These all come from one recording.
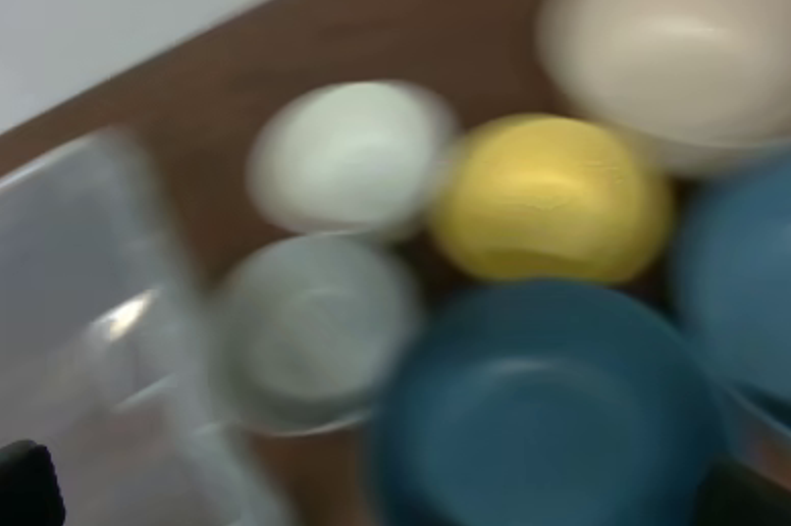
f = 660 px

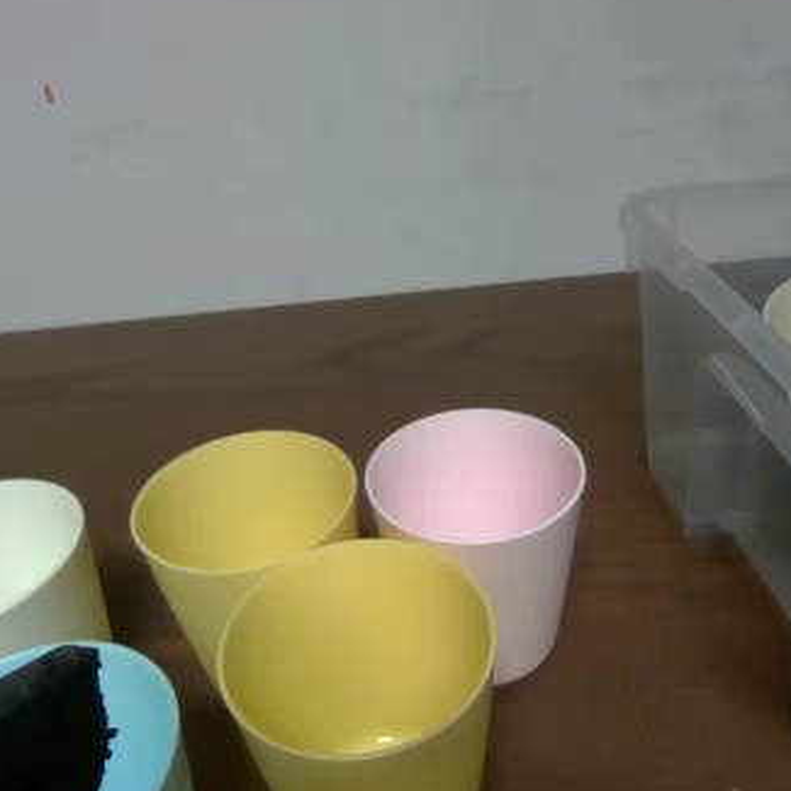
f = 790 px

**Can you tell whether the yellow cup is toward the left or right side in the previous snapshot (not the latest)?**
Right.

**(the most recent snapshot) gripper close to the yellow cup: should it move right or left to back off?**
Right.

